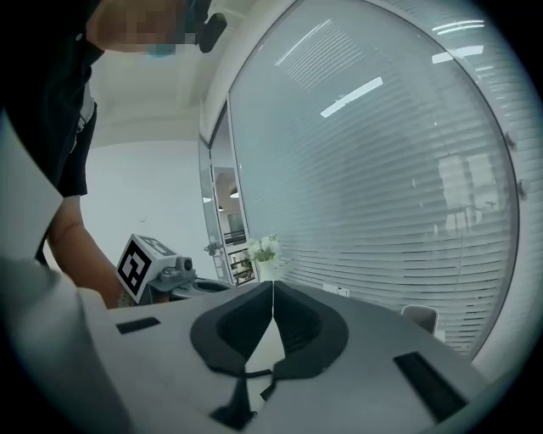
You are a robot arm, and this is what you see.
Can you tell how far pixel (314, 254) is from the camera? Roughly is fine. 466 mm.
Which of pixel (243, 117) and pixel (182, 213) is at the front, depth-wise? Pixel (243, 117).
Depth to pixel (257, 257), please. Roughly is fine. 493 mm.
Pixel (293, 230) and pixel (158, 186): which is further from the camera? Pixel (158, 186).
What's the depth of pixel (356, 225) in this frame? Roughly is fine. 331 mm.
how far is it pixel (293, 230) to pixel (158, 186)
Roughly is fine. 1760 mm.
